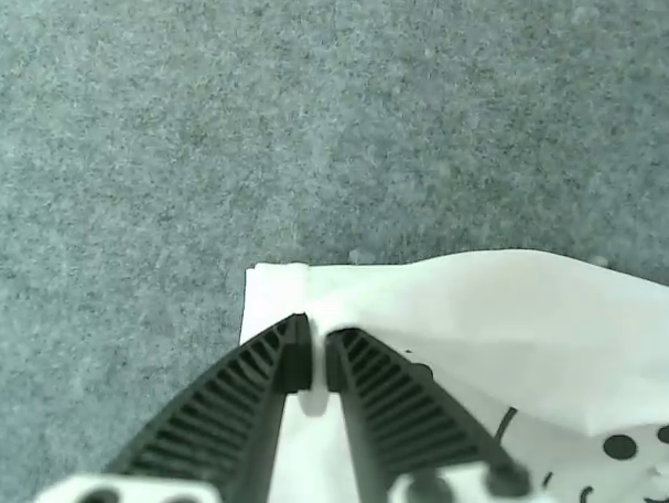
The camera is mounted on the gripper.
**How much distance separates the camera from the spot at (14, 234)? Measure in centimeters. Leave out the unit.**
20.1

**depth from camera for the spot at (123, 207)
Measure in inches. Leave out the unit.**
8.1

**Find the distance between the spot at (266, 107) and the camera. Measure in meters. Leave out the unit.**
0.215

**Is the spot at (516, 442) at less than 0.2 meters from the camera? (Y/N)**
Y

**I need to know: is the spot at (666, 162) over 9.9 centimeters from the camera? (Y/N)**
Y

